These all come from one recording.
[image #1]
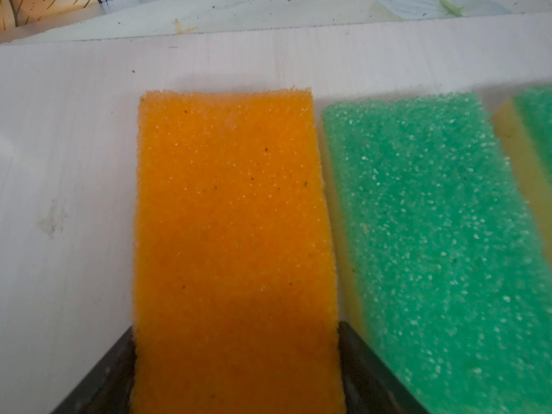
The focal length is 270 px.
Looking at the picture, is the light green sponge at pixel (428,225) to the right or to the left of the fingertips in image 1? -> right
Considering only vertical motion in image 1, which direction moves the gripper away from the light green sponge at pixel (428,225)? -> down
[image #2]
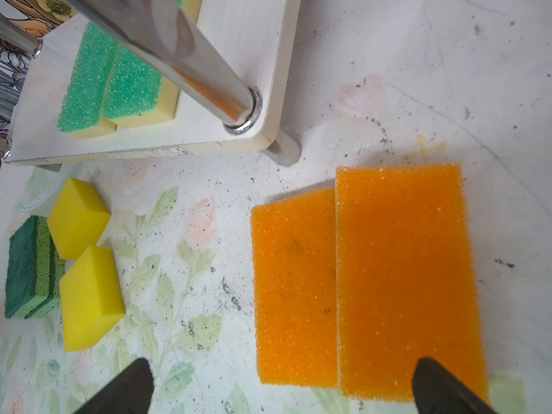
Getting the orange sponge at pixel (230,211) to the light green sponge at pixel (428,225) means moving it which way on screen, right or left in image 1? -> right
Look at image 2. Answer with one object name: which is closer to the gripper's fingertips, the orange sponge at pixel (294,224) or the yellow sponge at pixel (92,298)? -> orange sponge
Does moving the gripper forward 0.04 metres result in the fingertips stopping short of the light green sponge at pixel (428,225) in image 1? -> nope
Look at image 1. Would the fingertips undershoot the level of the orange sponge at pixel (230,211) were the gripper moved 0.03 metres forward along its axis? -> nope
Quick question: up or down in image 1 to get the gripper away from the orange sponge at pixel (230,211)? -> down
